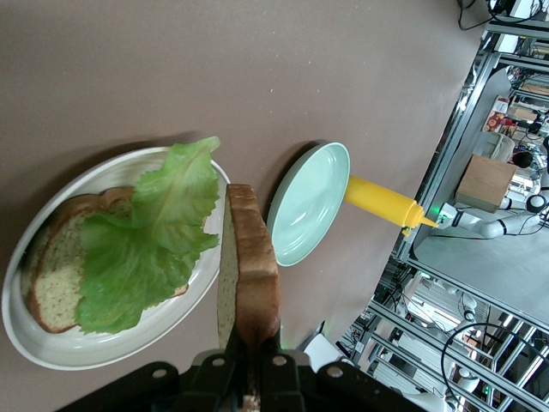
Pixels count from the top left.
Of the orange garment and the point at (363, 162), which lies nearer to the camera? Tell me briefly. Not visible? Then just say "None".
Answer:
None
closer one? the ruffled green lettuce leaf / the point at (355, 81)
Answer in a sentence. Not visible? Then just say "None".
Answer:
Between the ruffled green lettuce leaf and the point at (355, 81), the lens is nearest to the ruffled green lettuce leaf.
